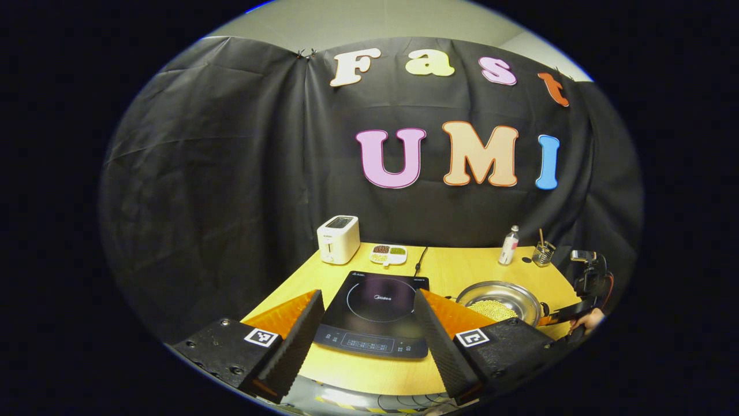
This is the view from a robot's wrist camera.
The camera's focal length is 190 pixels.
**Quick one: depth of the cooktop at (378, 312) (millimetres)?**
397 millimeters

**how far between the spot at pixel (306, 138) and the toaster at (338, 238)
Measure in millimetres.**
593 millimeters

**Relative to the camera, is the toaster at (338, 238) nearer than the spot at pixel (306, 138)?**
yes

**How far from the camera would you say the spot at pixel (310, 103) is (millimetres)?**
765 millimeters

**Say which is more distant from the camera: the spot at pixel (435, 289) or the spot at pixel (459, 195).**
the spot at pixel (459, 195)

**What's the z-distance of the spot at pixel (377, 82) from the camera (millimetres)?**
639 millimeters

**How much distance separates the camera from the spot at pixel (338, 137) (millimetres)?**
777 millimeters

